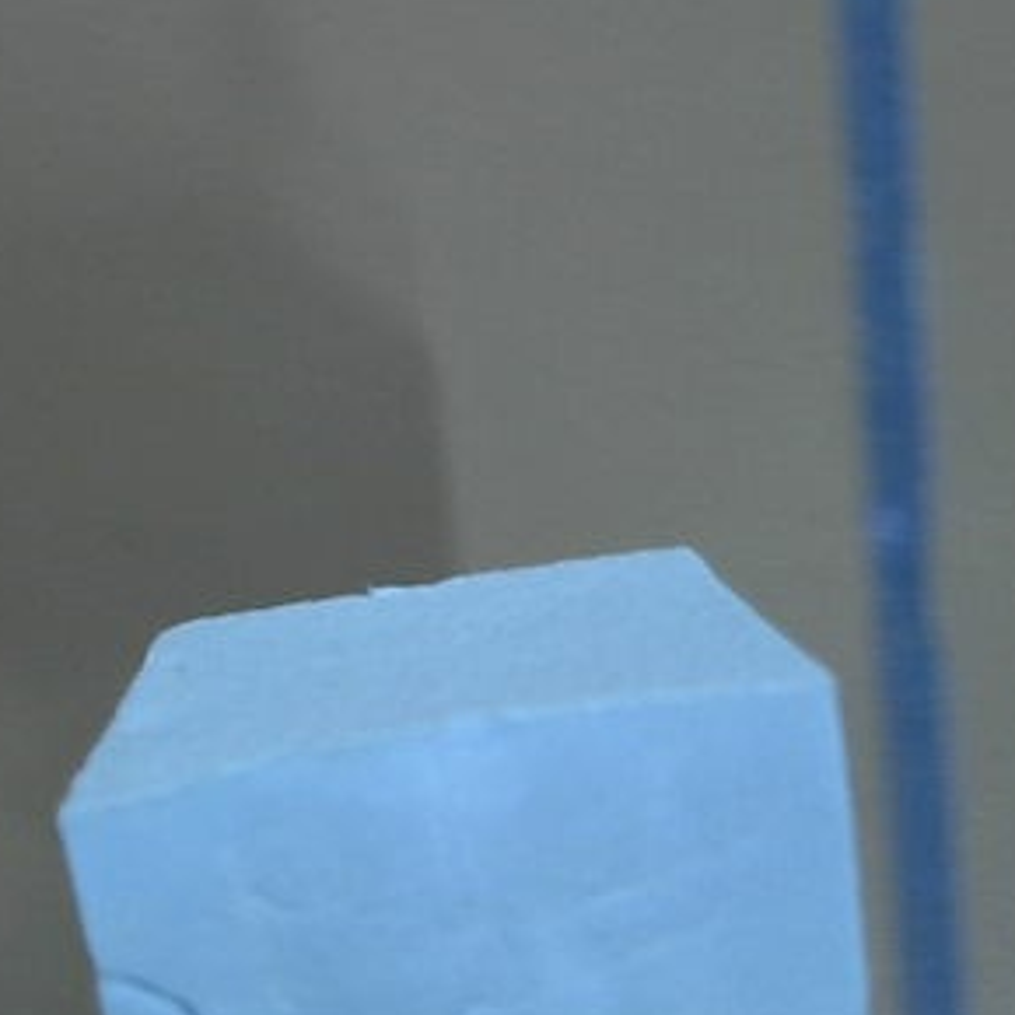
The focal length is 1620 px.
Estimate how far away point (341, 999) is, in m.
0.134
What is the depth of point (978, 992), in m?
0.250
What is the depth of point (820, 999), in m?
0.137
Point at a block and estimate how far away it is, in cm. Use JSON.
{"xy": [477, 859], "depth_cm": 13.3}
